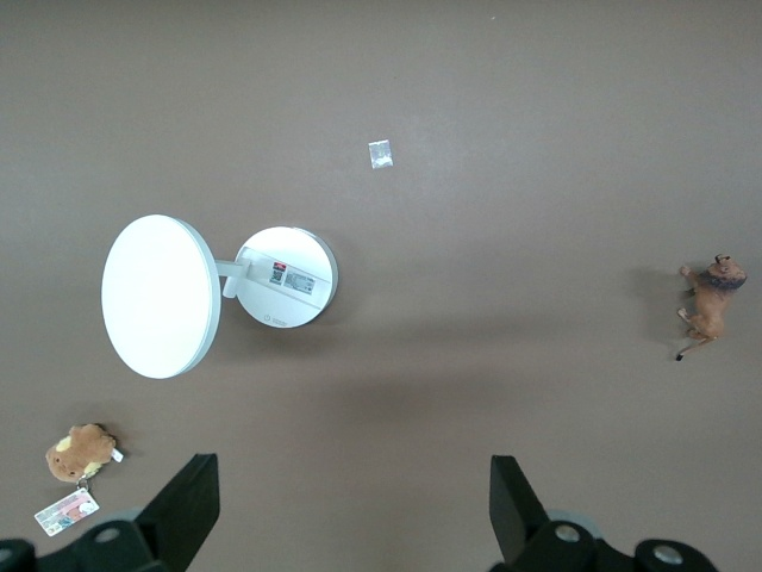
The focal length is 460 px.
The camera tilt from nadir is 8°.
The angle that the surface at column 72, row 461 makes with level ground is 12°.
